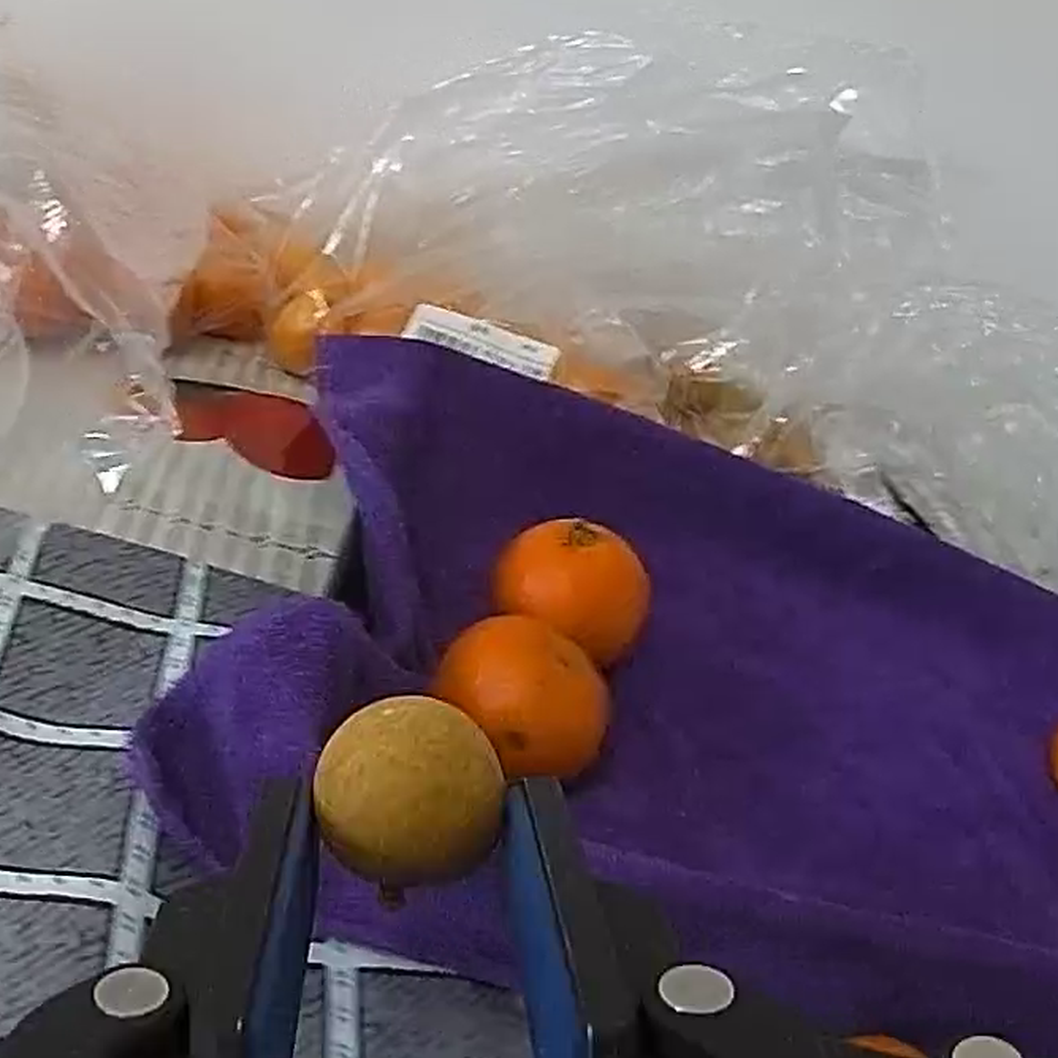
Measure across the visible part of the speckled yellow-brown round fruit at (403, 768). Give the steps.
Actual size: about 2.3 cm
Edge pixels: (389, 699), (427, 881)
Apparent size = sqrt((427 - 389)^2 + (881 - 699)^2) = 186 px
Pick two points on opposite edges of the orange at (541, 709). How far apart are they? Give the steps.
Actual size: about 4.1 cm
Edge pixels: (469, 626), (589, 764)
Apparent size = sqrt((589 - 469)^2 + (764 - 626)^2) = 183 px
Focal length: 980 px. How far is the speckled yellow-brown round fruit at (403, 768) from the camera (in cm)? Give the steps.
Distance from the camera = focal length * actual size / apparent size = 980 * 2.3 / 186 = 12.1 cm
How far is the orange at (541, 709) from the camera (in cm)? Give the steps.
Distance from the camera = focal length * actual size / apparent size = 980 * 4.1 / 183 = 22.0 cm
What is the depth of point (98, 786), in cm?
18.3
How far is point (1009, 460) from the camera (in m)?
0.423
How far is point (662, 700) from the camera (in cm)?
26.1
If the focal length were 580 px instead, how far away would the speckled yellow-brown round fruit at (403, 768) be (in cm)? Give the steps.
Distance from the camera = focal length * actual size / apparent size = 580 * 2.3 / 186 = 7.2 cm
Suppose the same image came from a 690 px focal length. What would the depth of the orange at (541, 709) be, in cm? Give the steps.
Distance from the camera = focal length * actual size / apparent size = 690 * 4.1 / 183 = 15.5 cm
